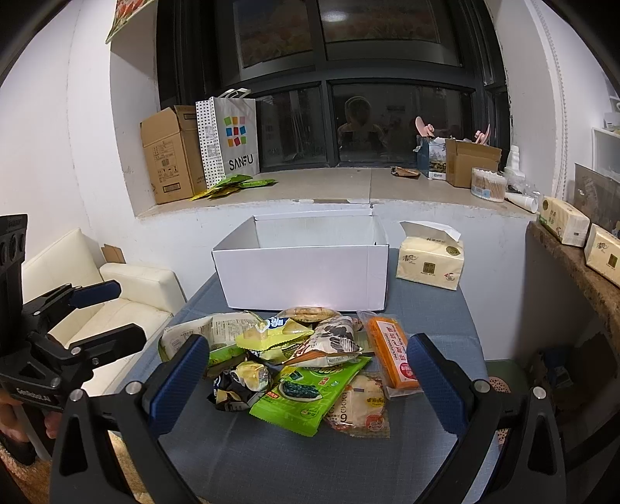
What's the camera depth reading for the blue-grey table near [310, 461]?
A: 118 mm
B: 203 mm
B: 203 mm
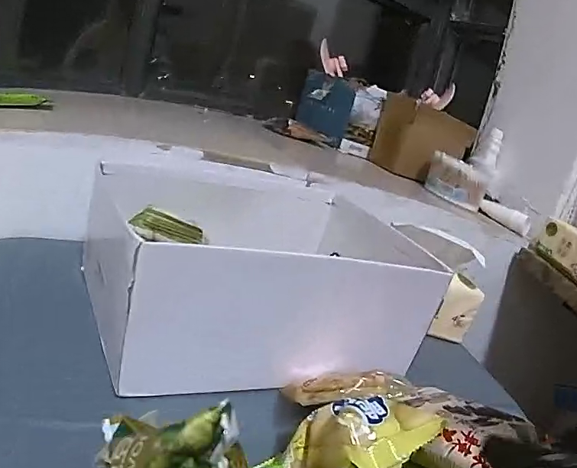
What's the camera depth reading for the open white box near [261, 314]?
A: 327 mm
B: 554 mm
A: 327 mm
